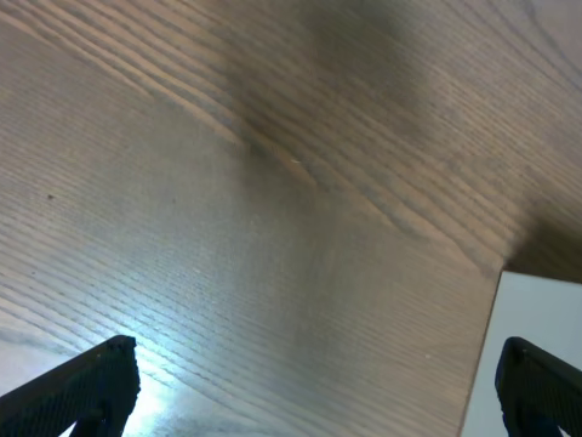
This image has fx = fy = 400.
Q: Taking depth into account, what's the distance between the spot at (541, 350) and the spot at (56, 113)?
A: 31 cm
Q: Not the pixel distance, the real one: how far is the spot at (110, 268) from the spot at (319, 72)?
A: 21 cm
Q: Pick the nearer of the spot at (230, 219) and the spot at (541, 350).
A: The spot at (541, 350)
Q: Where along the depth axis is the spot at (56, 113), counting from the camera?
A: 28 cm
